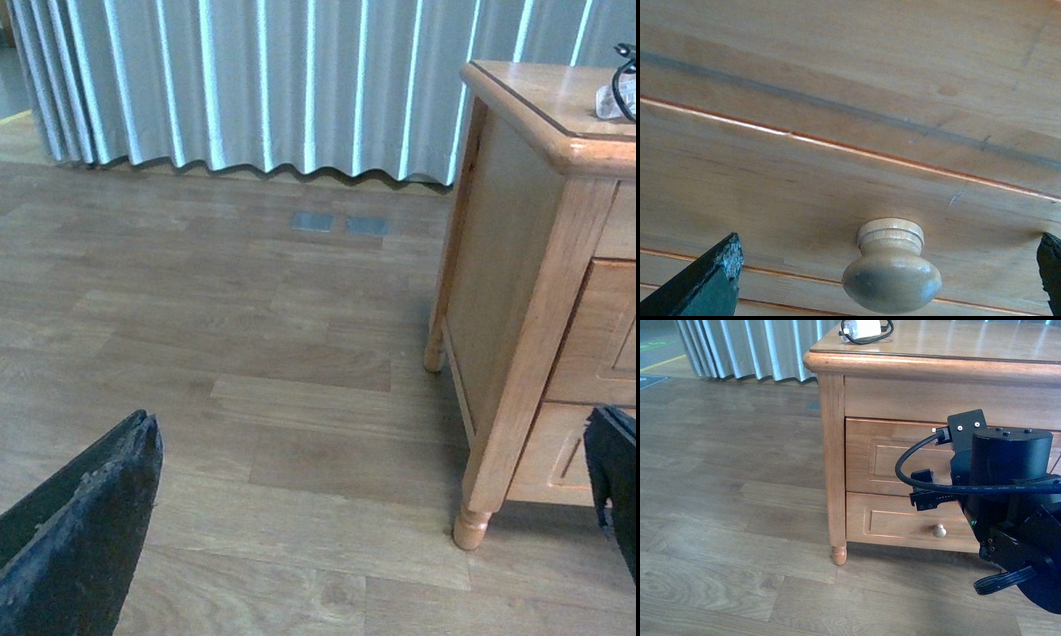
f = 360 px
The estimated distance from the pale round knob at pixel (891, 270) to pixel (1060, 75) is 5.4 cm.
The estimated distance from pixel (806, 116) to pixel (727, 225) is 5.0 cm.
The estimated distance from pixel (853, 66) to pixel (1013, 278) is 9.8 cm.
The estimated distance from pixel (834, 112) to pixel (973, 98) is 2.6 cm.
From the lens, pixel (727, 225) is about 10.4 cm away.
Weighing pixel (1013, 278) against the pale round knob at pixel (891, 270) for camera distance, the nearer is the pale round knob at pixel (891, 270).
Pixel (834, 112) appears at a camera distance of 7.0 cm.
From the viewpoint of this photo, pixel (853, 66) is 6.2 cm away.
